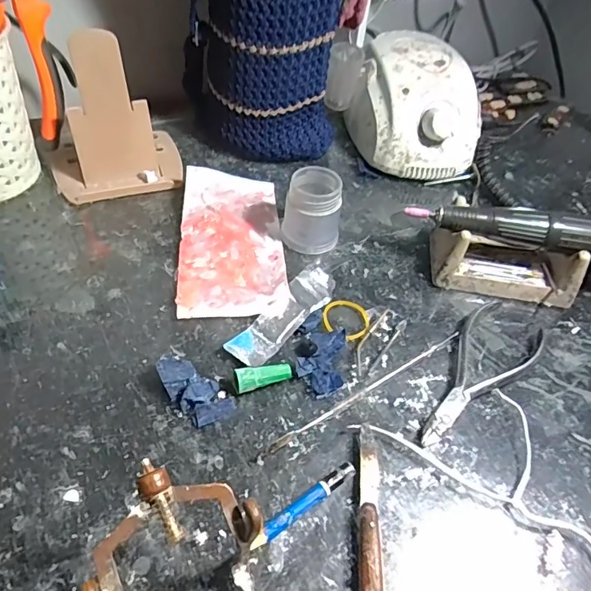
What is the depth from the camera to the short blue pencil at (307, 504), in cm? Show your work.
Edge pixels: (250, 546), (353, 466)
Actual size parallel to the image plane ≈ 6.4 cm
Size in the image = √((353 − 250)² + (546 − 466)²) = 130 px
Focal length ≈ 480 px
Depth = focal length × actual size / size in the image = 480 × 6.4 / 130 = 23.6 cm
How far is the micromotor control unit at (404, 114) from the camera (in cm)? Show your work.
Edge pixels: (413, 30), (413, 180)
Actual size parallel to the image plane ≈ 14.0 cm
Size in the image = 180 − 30 = 150 px
Depth = focal length × actual size / size in the image = 480 × 14.0 / 150 = 44.8 cm
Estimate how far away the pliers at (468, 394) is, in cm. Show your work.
Edge pixels: (419, 438), (544, 336)
Actual size parallel to the image plane ≈ 10.1 cm
Size in the image = √((544 − 419)² + (438 − 336)²) = 161 px
Depth = focal length × actual size / size in the image = 480 × 10.1 / 161 = 30.1 cm
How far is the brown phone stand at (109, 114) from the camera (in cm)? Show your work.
Edge pixels: (91, 27), (91, 203)
Actual size parallel to the image plane ≈ 13.6 cm
Size in the image = 203 − 27 = 176 px
Depth = focal length × actual size / size in the image = 480 × 13.6 / 176 = 37.1 cm
